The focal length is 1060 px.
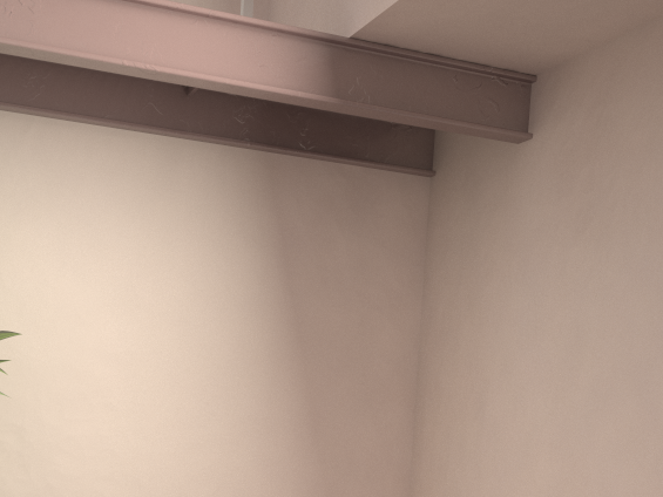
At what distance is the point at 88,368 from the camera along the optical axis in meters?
3.79

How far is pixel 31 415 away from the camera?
3698mm

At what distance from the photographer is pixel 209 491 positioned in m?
3.90

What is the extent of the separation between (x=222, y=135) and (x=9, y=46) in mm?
1081

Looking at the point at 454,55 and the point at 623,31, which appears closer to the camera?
the point at 623,31

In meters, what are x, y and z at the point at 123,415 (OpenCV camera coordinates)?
(-0.75, 0.60, 3.82)

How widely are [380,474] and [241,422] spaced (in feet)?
2.04

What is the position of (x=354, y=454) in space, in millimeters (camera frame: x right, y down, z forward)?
(93, 805, 4144)

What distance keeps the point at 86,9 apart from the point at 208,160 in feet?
3.06

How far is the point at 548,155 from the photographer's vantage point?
3615 mm

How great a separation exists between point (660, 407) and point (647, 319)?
0.26 metres

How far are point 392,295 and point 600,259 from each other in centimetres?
117

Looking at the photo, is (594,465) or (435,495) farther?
(435,495)

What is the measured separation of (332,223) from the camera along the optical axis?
4218 mm

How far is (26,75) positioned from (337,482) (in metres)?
1.85

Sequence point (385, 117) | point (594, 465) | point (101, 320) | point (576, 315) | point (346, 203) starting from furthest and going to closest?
1. point (346, 203)
2. point (101, 320)
3. point (385, 117)
4. point (576, 315)
5. point (594, 465)

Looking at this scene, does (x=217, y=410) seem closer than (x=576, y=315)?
No

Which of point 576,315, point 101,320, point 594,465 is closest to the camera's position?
point 594,465

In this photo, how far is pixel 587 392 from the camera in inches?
127

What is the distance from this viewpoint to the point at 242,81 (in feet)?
11.0

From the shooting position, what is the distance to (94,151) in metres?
3.90

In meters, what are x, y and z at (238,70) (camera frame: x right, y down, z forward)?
(-0.28, -0.52, 3.38)

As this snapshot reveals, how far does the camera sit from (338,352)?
416cm
